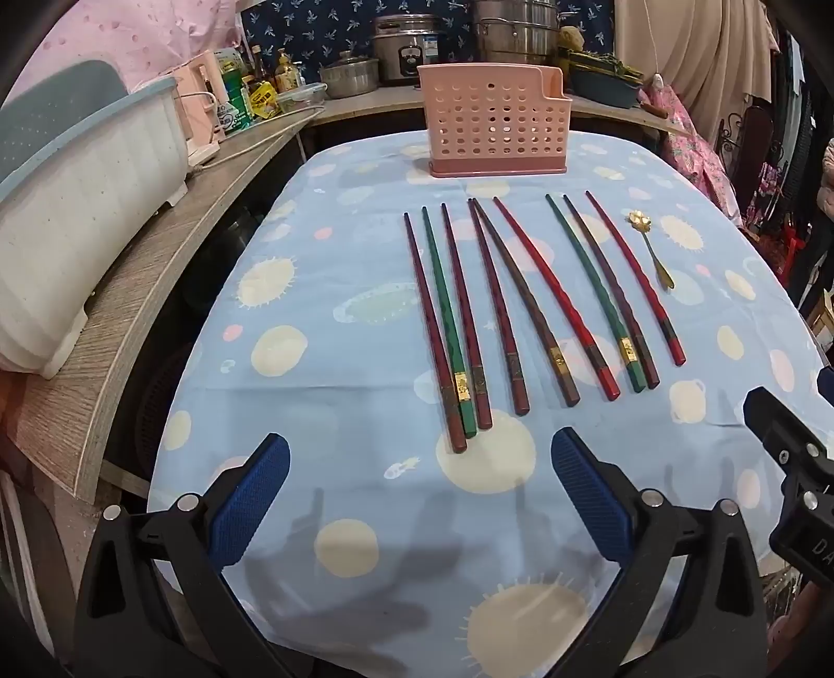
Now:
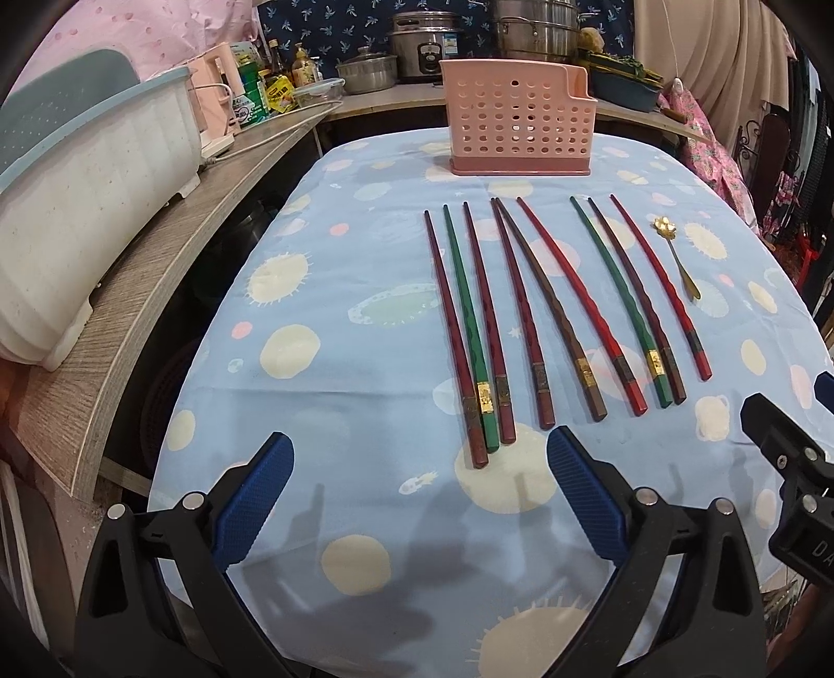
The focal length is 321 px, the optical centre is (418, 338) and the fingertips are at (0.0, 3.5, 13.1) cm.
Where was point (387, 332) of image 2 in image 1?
[370, 329]
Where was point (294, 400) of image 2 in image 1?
[284, 396]
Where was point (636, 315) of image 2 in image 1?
[608, 306]
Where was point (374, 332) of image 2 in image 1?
[358, 329]
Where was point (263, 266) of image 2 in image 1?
[251, 271]
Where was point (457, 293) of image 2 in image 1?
[435, 290]
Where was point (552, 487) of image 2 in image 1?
[530, 469]
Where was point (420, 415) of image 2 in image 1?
[402, 405]
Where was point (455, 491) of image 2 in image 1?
[437, 475]
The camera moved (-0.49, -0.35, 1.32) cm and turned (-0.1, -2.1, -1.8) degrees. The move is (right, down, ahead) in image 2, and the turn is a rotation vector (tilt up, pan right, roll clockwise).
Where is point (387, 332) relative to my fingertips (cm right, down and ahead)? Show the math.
Match in image 1: (370, 329)
Lens distortion: small
With the camera's turn undone = (370, 329) rotated by (0.1, 2.1, 1.8) degrees = (382, 327)
Shift in x = 382 - 387 = -5 px, too small to triangulate
Estimated depth ≈ 21.5 cm
Right of the camera = (x - centre x) × depth / focal length = (387 - 418) × 21.5 / 321 = -2.1 cm
Down from the camera = (y - centre y) × depth / focal length = (332 - 338) × 21.5 / 321 = -0.4 cm
Offset = (right, down, depth) - fingertips = (-2.1, -0.4, 21.5) - (0.0, 3.5, 13.1) = (-2.1, -3.9, 8.4) cm
Between the fingers? no
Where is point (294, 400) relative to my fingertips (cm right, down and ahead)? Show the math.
Match in image 1: (284, 396)
Lens distortion: small
With the camera's turn undone = (284, 396) rotated by (0.1, 2.1, 1.8) degrees = (296, 391)
Shift in y = 391 - 400 = -9 px, too small to triangulate
Estimated depth ≈ 19.1 cm
Right of the camera ≈ -7.9 cm
Down from the camera ≈ 3.9 cm
Offset = (right, down, depth) - fingertips = (-7.9, 3.9, 19.1) - (0.0, 3.5, 13.1) = (-7.9, 0.4, 6.0) cm
Between the fingers? no
